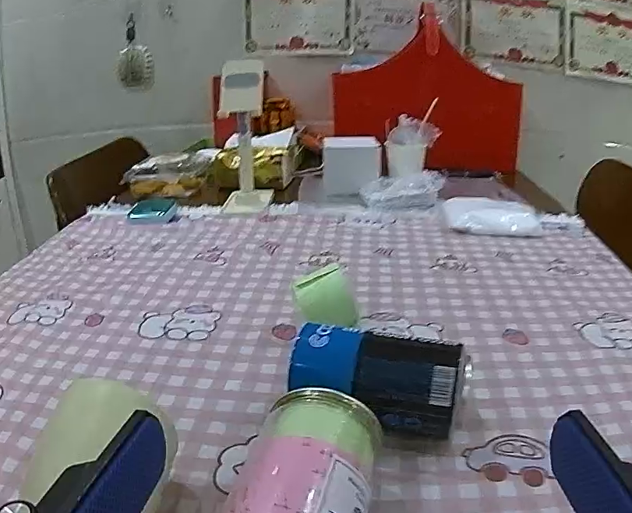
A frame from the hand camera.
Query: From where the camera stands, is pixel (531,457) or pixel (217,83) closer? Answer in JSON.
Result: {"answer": "pixel (531,457)"}
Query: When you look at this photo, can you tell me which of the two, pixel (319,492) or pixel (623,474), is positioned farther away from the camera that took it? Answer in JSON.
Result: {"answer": "pixel (319,492)"}
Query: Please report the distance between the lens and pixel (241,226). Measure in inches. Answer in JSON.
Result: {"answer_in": 27.3}
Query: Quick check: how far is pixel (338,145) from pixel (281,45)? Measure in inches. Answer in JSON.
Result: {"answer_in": 18.9}
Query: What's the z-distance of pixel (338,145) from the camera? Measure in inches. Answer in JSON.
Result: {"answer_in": 32.2}
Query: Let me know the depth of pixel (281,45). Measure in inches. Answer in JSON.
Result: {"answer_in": 44.6}
